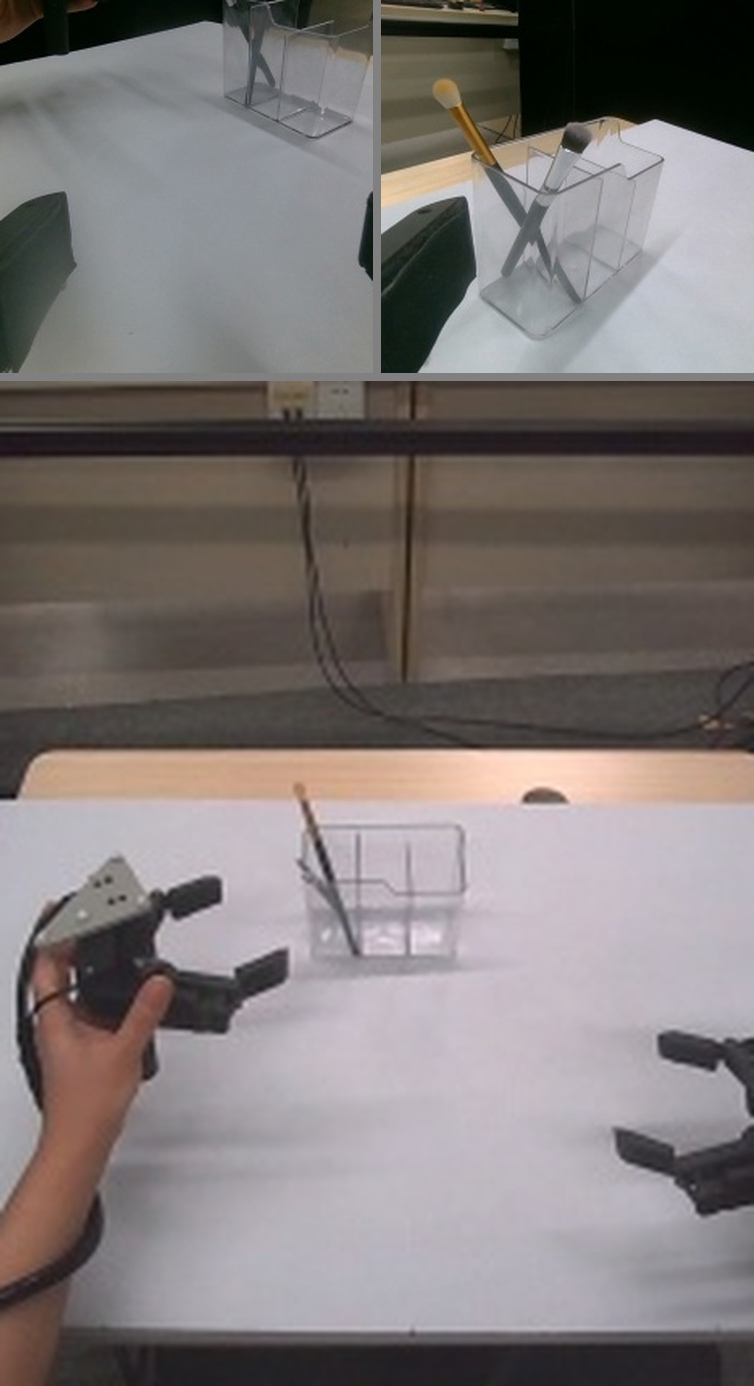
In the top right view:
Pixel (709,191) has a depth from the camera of 403 millimeters.
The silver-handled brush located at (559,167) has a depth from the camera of 154 millimeters.
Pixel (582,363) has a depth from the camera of 199 millimeters.
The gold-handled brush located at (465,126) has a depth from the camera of 186 millimeters.
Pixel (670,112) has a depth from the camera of 1245 millimeters.
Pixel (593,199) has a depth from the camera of 193 millimeters.
